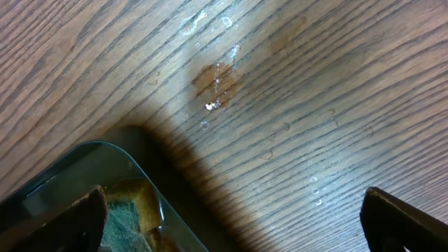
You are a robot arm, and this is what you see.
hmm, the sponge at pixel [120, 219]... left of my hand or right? left
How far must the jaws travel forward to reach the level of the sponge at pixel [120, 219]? 5.9 centimetres
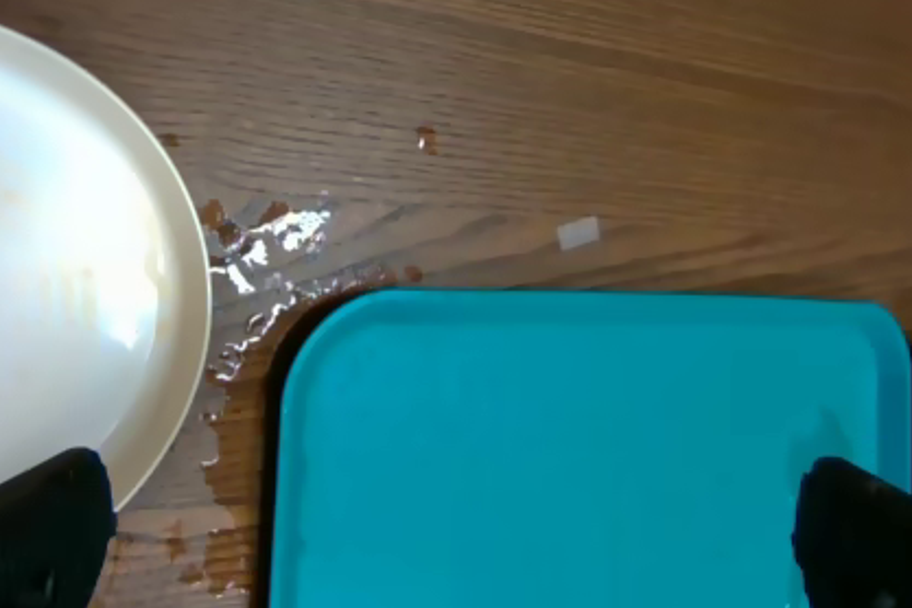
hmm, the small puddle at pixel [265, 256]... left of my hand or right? left
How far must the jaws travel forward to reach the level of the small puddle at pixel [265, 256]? 18.6 centimetres
